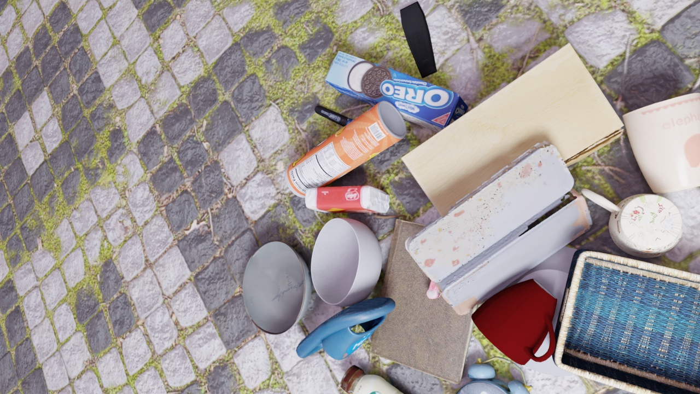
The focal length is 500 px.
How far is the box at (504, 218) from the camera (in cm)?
63.3
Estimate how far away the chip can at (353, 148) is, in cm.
78.5
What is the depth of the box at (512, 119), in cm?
66.6
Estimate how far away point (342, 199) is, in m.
0.773
